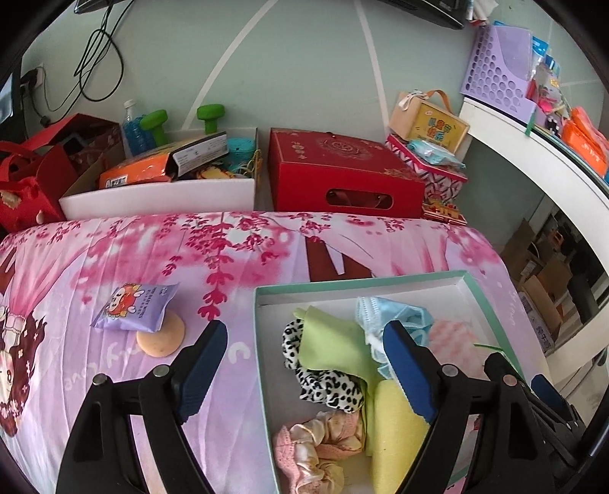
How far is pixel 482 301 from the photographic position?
25.4 cm

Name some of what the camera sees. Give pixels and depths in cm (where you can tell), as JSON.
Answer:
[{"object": "round beige puff", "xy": [162, 336], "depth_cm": 18.1}, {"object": "blue face mask", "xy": [396, 315]}, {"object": "leopard scrunchie", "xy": [327, 384], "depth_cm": 14.4}, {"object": "purple snack packet", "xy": [133, 306], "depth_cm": 17.7}, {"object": "red box", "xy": [343, 179], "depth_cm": 42.1}, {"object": "white bin", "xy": [160, 194], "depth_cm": 31.0}]

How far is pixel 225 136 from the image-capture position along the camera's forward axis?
419 millimetres

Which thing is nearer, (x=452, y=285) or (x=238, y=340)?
(x=238, y=340)

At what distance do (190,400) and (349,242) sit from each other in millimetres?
290

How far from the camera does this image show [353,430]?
14.2 cm

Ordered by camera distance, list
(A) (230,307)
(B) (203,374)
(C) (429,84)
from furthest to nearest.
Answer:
(C) (429,84) → (A) (230,307) → (B) (203,374)

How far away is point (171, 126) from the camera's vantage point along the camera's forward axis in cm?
48.4

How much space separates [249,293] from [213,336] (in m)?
0.153

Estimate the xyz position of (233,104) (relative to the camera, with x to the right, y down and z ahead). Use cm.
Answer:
(-18.0, -40.6, 48.7)

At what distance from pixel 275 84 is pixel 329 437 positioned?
677mm

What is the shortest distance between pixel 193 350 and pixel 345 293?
0.629 feet

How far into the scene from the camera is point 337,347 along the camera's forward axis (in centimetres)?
17.4

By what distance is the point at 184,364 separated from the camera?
7.3 centimetres

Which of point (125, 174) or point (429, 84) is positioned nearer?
point (125, 174)

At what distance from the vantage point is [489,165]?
0.718 metres

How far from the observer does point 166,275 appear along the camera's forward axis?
24.1 cm

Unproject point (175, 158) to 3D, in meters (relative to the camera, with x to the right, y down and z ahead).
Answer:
(-0.194, -0.157, 0.292)
